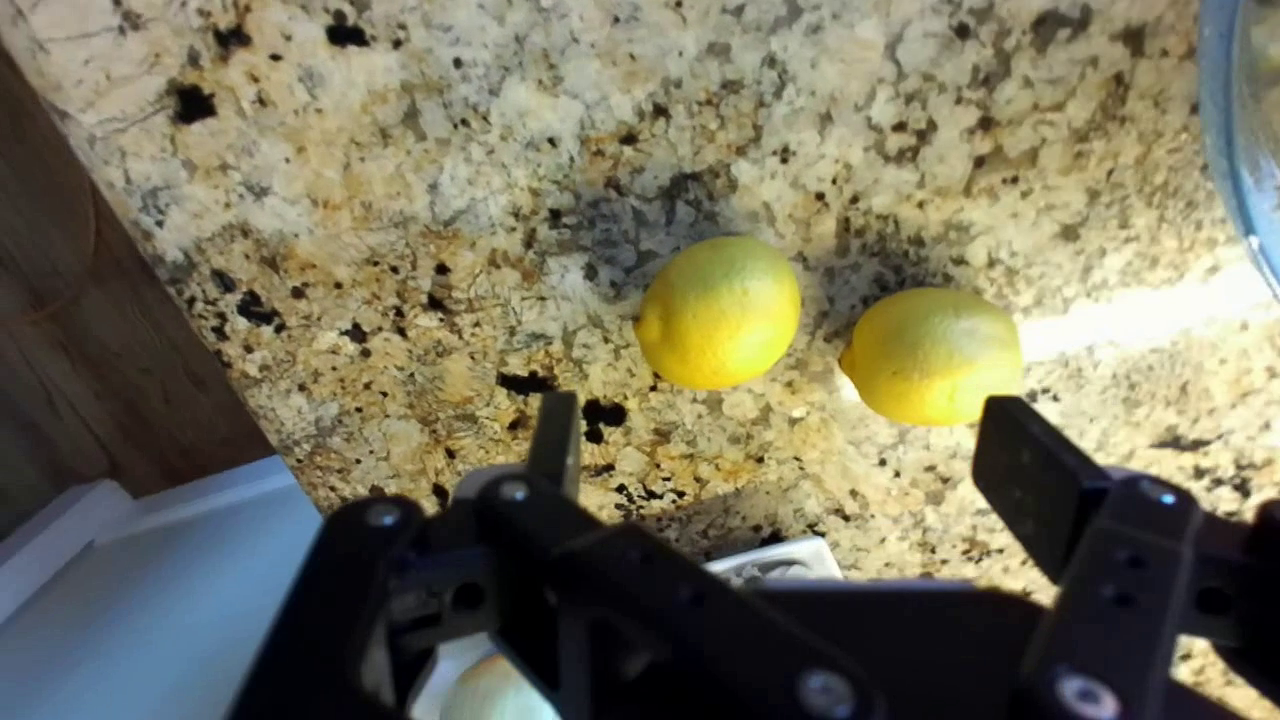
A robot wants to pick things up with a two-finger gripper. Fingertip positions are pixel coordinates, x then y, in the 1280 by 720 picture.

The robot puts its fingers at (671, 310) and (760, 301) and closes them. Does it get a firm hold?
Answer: No

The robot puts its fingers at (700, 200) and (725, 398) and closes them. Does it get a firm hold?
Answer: Yes

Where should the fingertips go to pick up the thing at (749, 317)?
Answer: [[611, 310], [822, 301]]

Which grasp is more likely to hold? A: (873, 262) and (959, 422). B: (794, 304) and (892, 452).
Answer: A

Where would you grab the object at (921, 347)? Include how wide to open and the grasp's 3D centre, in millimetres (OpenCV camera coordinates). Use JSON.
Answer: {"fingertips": [[821, 372], [1031, 315]], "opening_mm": 88, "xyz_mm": [119, -7, 313]}

